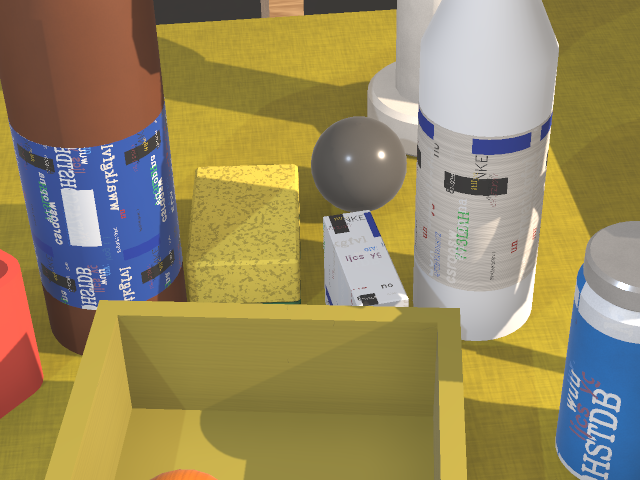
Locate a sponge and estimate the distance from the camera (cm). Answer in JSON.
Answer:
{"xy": [245, 235], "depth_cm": 80.3}

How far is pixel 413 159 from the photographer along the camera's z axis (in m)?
0.940

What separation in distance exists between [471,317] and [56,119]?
0.276 meters

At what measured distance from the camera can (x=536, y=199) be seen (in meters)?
0.733

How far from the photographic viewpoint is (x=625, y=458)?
659 millimetres

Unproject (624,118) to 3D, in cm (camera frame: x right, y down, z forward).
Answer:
(23.6, -9.4, 97.9)

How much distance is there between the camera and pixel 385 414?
727mm

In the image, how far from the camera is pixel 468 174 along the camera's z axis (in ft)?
2.316

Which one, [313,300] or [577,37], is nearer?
[313,300]

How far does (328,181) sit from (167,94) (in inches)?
8.89

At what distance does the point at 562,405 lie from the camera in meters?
0.677

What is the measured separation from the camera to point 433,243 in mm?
750

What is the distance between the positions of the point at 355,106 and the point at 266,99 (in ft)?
0.238

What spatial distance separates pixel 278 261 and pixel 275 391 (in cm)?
9.6

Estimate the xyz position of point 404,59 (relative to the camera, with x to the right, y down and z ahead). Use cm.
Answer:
(6.2, -13.2, 92.4)

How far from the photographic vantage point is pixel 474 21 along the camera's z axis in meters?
0.662

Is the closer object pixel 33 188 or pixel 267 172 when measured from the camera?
pixel 33 188
